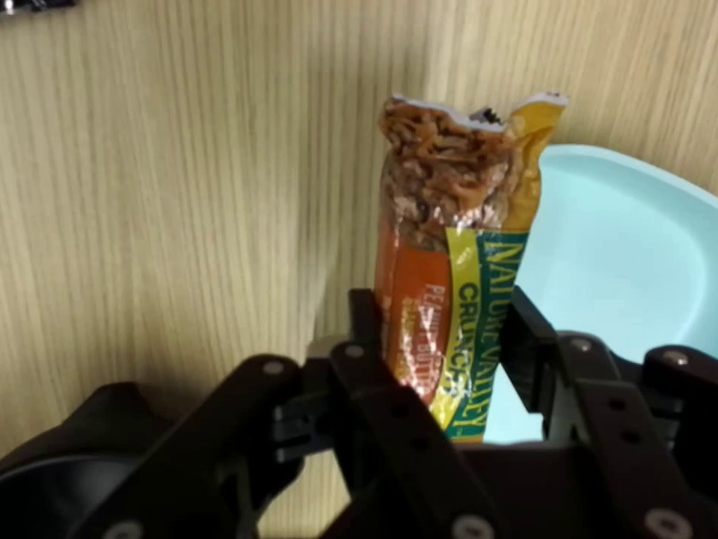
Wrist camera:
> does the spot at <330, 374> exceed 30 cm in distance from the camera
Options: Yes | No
No
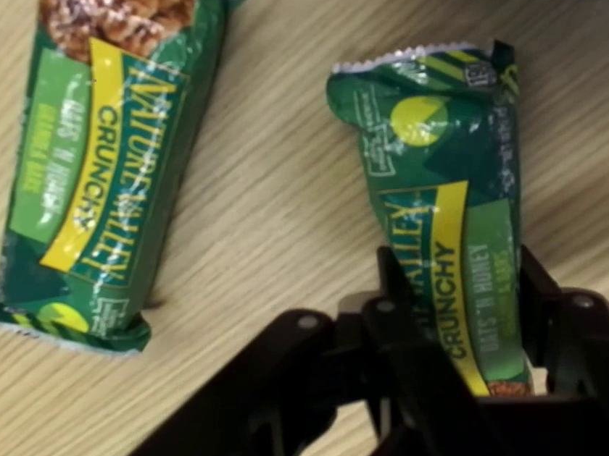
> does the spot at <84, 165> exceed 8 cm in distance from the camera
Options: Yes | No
Yes
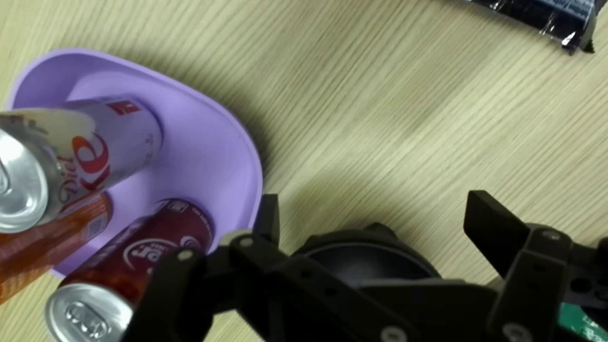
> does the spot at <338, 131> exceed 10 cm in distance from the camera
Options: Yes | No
Yes
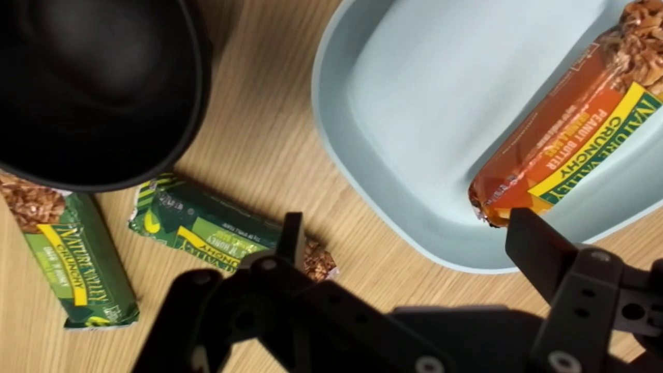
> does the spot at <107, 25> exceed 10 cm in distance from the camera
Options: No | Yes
Yes
